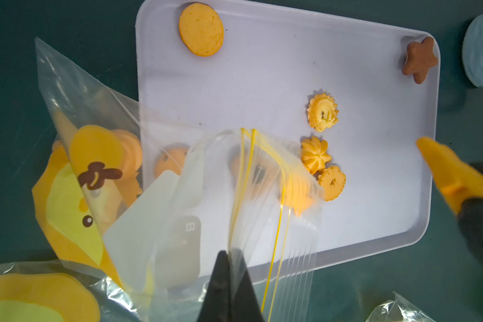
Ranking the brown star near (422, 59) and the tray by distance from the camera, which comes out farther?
the brown star
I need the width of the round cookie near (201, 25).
4.0 centimeters
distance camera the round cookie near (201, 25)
18.9 centimeters
